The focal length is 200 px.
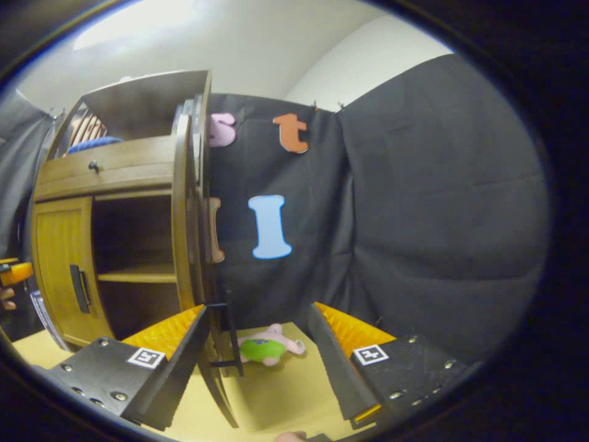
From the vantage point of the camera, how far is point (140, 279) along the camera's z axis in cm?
34.6

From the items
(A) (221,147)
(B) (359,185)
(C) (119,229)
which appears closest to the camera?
(C) (119,229)

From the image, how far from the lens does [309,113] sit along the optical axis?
1086 millimetres

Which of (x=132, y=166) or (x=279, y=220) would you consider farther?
(x=279, y=220)

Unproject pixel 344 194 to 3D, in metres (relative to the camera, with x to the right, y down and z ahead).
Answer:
(0.276, -0.159, 1.043)

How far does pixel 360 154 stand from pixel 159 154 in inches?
39.00

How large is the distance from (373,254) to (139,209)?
100.5 centimetres

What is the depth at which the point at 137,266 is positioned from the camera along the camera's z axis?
431 mm

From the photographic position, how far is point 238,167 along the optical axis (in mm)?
850

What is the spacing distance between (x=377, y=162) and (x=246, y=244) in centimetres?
79.6

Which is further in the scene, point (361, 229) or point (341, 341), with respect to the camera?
point (361, 229)

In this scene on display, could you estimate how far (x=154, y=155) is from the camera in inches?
14.12

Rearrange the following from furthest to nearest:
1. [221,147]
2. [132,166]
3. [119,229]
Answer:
1. [221,147]
2. [119,229]
3. [132,166]

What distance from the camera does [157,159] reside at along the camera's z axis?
36.1 cm

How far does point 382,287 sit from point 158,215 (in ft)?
3.40

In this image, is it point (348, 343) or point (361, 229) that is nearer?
point (348, 343)

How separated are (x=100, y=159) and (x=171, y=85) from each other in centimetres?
50.0

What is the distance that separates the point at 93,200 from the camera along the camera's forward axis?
0.937 ft

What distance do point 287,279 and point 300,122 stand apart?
0.97m

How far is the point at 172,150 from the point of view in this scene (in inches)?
14.88

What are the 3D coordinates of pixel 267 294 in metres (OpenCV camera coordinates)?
(-0.113, 0.380, 0.828)

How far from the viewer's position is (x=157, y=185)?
36.0 centimetres

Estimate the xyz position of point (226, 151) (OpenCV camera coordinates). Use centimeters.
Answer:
(-30.6, -37.4, 83.6)
